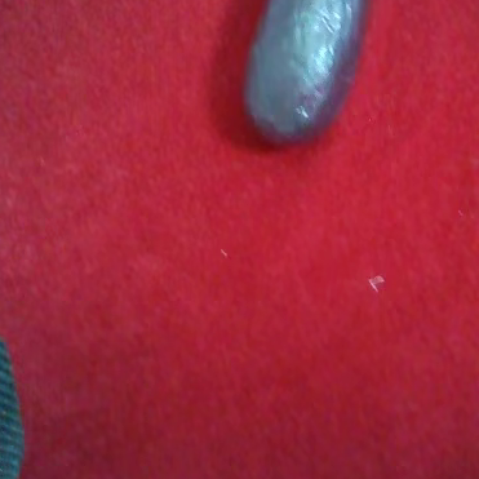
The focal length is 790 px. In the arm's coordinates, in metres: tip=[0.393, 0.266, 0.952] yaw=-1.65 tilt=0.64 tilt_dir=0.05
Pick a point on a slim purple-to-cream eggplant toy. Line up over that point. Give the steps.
Slim purple-to-cream eggplant toy: at (309, 35)
Spot straight below the gripper: (378, 376)
Error right in the image ~ -0.020 m
Error up in the image ~ 0.129 m
Image right, in the arm's axes = (cos(yaw), sin(yaw)) = (cos(-1.65), sin(-1.65)) = (-0.079, -0.997)
Image up, in the arm's axes = (-sin(yaw), cos(yaw)) = (0.997, -0.079)
Move = error right * image right + error up * image up = -0.020 * (-0.079, -0.997) + 0.129 * (0.997, -0.079) = (0.130, 0.010) m
Goal = tip + move = (0.393, 0.266) + (0.130, 0.010) = (0.523, 0.276) m
Distance to move = sqrt(0.130**2 + 0.010**2) = 0.130 m
Already lined up (within 0.02 m)? 0.130 >= 0.02, so no
